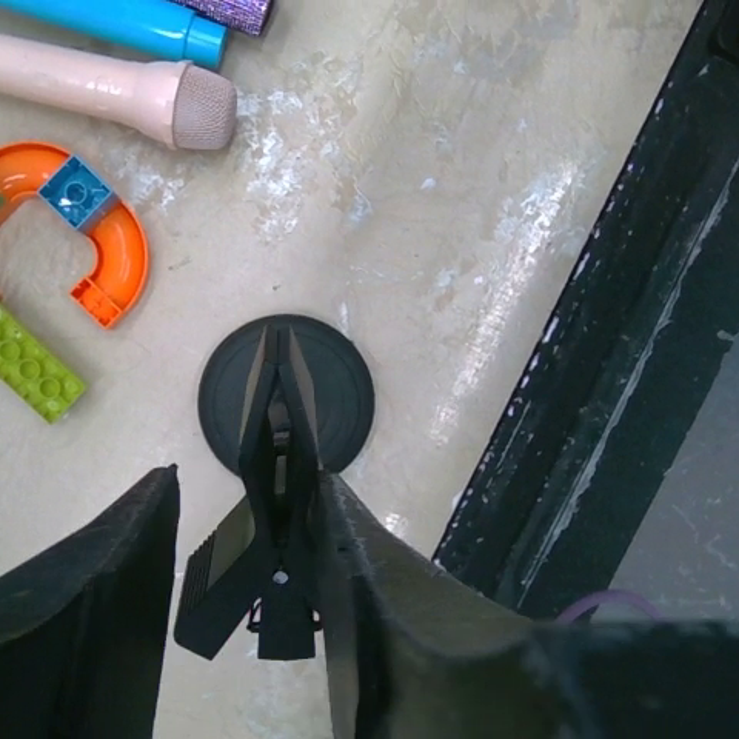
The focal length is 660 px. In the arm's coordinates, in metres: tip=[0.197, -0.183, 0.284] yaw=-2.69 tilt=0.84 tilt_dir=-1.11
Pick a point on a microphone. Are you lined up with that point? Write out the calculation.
Microphone: at (168, 99)
Going straight down, the gripper lands at: (245, 483)
Error right in the image ≈ -0.055 m
Error up in the image ≈ 0.178 m
Image right, in the arm's axes = (cos(yaw), sin(yaw)) = (cos(-2.69), sin(-2.69)) = (-0.900, -0.436)
Image up, in the arm's axes = (-sin(yaw), cos(yaw)) = (0.436, -0.900)
Move = error right × image right + error up × image up = -0.055 × (-0.900, -0.436) + 0.178 × (0.436, -0.900) = (0.127, -0.136) m
New position = tip + move = (0.197, -0.183) + (0.127, -0.136) = (0.324, -0.319) m
Length of the move = √(0.127² + (-0.136)²) = 0.186 m
Lined up (within 0.02 m)? 0.186 ≥ 0.02, so no
